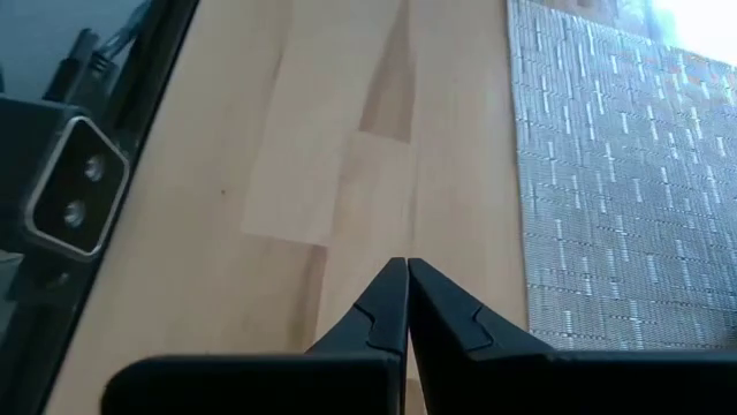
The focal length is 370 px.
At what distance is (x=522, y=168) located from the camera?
9.35 inches

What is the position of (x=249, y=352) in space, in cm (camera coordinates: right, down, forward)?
(-5.5, 6.3, 16.3)

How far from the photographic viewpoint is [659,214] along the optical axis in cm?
25.5

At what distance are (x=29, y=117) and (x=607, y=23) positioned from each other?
1.279 ft

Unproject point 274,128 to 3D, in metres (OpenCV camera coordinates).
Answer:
(-0.054, -0.044, 0.203)

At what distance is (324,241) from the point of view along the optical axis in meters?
0.189

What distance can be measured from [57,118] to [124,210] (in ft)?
0.187

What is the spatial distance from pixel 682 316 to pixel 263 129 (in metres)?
0.276

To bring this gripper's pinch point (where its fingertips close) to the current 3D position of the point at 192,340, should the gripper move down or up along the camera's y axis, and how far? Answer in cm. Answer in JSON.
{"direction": "down", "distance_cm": 3.8}

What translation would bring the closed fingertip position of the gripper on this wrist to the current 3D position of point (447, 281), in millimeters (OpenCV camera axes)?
(7, -1, -21)

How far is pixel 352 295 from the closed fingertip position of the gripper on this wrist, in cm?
8.1

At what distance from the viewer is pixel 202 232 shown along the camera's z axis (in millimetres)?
175

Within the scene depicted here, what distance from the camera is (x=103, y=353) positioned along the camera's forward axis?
5.87 inches

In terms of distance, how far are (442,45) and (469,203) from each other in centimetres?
11.6

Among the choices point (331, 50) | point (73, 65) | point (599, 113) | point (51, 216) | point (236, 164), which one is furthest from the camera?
point (599, 113)

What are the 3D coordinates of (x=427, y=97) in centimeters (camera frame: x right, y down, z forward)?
(3.4, -7.1, 23.8)

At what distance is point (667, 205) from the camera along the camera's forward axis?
260 mm

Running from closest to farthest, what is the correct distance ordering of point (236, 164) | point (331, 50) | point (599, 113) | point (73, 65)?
point (73, 65), point (236, 164), point (331, 50), point (599, 113)

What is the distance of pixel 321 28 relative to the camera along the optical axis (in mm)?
235

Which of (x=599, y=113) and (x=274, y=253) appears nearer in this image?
(x=274, y=253)

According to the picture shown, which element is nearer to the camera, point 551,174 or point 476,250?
point 476,250

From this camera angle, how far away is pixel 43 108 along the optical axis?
122mm

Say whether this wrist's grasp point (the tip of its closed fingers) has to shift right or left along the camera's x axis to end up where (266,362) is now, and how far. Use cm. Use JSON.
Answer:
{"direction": "left", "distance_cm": 2.1}

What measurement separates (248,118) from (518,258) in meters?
0.170

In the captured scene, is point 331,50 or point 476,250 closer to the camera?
point 476,250

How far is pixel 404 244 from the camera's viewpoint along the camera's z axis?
0.655 feet

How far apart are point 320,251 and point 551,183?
0.507ft
